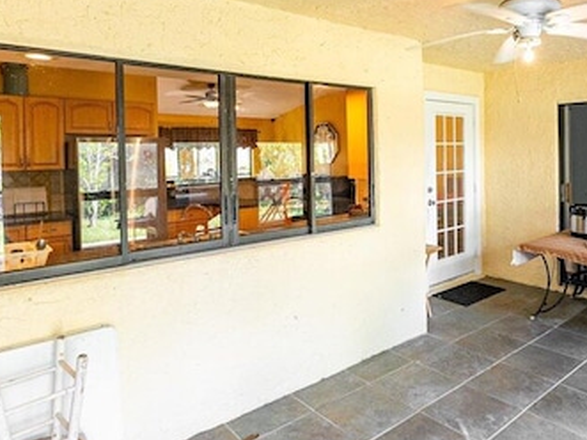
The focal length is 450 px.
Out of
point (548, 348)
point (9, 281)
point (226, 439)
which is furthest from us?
point (548, 348)

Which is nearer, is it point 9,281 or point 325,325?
point 9,281

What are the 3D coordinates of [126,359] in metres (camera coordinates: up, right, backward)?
(-0.64, -0.75, -2.50)

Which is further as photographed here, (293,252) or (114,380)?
(293,252)

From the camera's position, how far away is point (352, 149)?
3353 mm

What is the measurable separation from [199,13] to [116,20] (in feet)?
1.33

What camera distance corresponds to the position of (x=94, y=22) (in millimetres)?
2201

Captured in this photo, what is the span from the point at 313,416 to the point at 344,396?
0.25 metres

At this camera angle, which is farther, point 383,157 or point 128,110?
point 383,157

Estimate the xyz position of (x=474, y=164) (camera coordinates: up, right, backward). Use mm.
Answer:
(626, 2057, -4771)

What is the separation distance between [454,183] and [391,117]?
1823 millimetres

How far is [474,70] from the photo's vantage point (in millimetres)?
4428

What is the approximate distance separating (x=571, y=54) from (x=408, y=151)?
5.93 feet

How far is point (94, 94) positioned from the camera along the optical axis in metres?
2.56

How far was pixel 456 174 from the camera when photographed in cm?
471

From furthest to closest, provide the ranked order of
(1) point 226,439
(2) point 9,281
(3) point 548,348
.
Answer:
(3) point 548,348 > (1) point 226,439 > (2) point 9,281

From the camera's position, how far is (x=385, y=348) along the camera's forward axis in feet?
11.4

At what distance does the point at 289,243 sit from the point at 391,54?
5.13 feet

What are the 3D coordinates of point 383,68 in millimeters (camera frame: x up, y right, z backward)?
(1119, 675, -3145)

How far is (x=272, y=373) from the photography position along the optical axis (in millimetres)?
2960

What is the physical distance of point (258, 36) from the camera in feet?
8.57

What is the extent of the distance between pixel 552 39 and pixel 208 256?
2901 mm

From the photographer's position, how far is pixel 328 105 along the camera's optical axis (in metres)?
3.15
